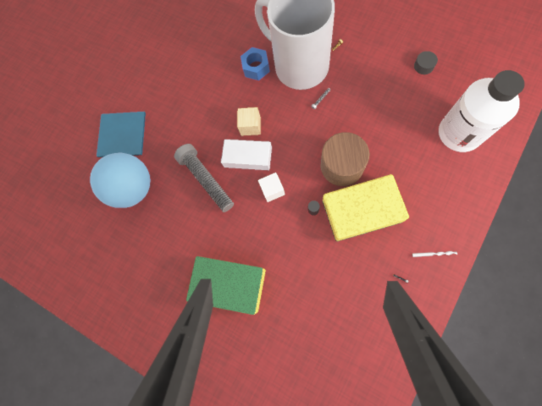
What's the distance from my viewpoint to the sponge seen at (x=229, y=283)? The depth is 43.4 cm.
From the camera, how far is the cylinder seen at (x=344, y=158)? It's 44.0 cm away.
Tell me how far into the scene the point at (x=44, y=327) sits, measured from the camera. That's 140.7 cm.
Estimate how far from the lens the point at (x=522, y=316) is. About 124.4 cm from the camera.
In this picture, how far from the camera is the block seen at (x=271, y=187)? 46.2 cm or so.
